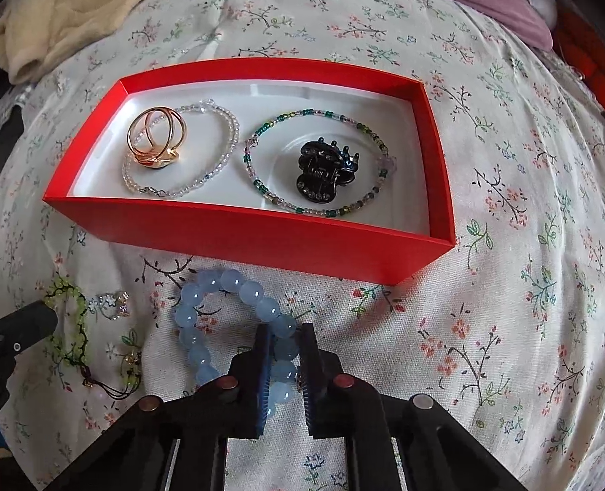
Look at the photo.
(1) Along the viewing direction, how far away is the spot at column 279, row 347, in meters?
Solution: approx. 0.115 m
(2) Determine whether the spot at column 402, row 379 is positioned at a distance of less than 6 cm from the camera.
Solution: nope
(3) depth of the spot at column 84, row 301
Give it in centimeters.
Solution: approx. 11.8 cm
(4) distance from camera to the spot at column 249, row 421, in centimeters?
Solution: approx. 5.8 cm
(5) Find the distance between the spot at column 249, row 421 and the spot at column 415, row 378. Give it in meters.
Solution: approx. 0.088 m
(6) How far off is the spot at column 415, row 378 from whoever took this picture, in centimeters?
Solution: approx. 10.7 cm
